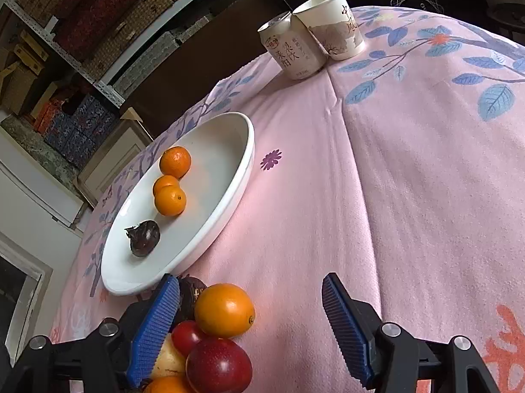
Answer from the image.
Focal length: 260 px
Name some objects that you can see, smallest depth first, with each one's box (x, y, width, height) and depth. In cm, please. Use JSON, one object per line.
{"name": "orange fruit", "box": [194, 284, 61, 54], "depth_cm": 14.6}
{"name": "red cherry tomato", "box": [172, 320, 35, 38], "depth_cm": 15.5}
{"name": "pale yellow fruit", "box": [150, 334, 35, 45], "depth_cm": 15.6}
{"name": "dark brown water chestnut", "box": [126, 220, 34, 38], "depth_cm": 27.7}
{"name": "paper cup", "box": [258, 12, 69, 68], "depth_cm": 27.8}
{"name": "orange fruit", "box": [154, 185, 33, 31], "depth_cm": 28.3}
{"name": "orange fruit", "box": [153, 175, 26, 21], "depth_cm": 31.0}
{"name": "white oval plate", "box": [101, 112, 154, 183], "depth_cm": 32.7}
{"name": "orange fruit", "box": [159, 146, 32, 33], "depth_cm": 33.9}

